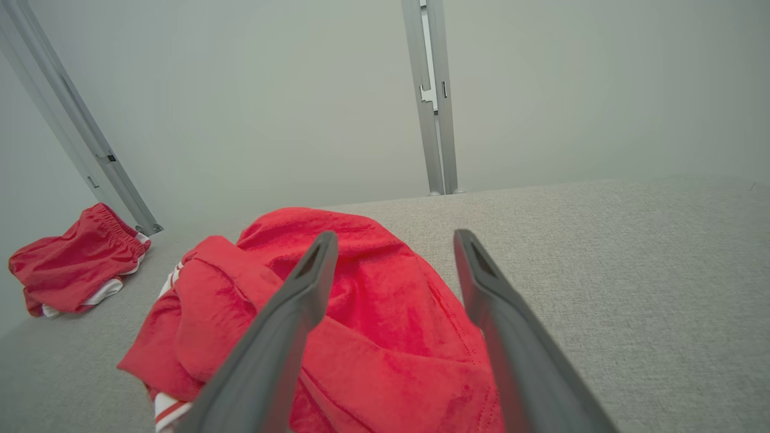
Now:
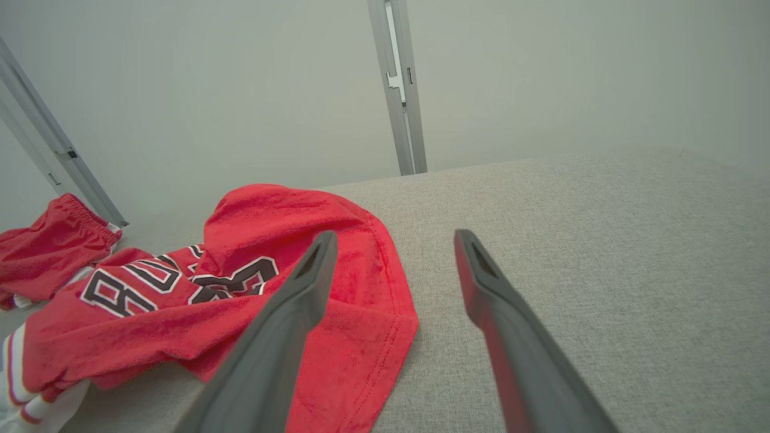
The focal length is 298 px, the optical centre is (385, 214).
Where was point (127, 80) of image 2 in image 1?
[165, 89]
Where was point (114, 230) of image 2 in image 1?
[143, 240]
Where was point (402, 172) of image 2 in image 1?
[431, 187]
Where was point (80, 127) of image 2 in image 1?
[119, 133]
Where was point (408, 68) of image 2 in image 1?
[442, 82]
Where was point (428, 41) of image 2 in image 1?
[464, 54]
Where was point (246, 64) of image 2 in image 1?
[279, 76]
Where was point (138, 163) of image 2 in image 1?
[172, 170]
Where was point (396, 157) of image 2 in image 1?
[425, 173]
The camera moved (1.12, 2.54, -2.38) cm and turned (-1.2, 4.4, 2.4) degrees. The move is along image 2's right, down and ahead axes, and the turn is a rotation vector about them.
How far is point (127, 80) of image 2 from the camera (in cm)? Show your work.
Same point in image 1: (165, 89)
Lens distortion: too large to triangulate
Depth by eye ≈ 73.8 cm
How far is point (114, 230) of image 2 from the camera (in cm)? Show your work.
Same point in image 1: (143, 240)
Lens distortion: too large to triangulate
Depth by eye ≈ 48.1 cm
